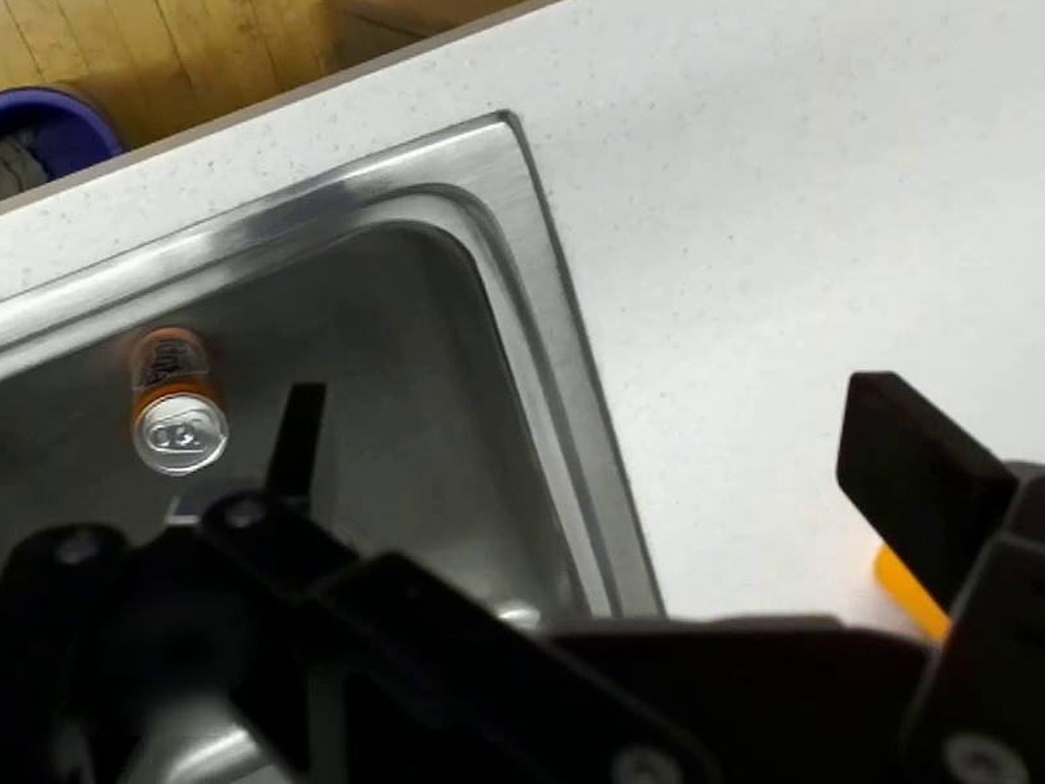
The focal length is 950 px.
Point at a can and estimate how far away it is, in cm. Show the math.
Pixel: (178, 419)
Opposite edges: (131, 412), (214, 389)
Apparent size = √((214 − 131)² + (412 − 389)²) = 86 px
True size ≈ 4.9 cm
Depth = focal length × true size ÷ apparent size = 950 × 4.9 ÷ 86 = 54.1 cm
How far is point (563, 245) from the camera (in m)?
0.548
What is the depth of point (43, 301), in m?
0.479
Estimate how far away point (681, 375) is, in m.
0.600
